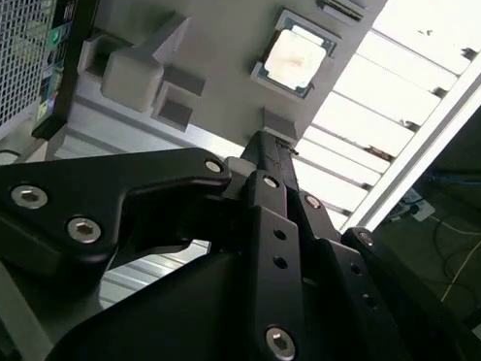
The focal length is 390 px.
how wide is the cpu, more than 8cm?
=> no
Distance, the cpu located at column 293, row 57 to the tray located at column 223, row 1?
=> approx. 7.5cm
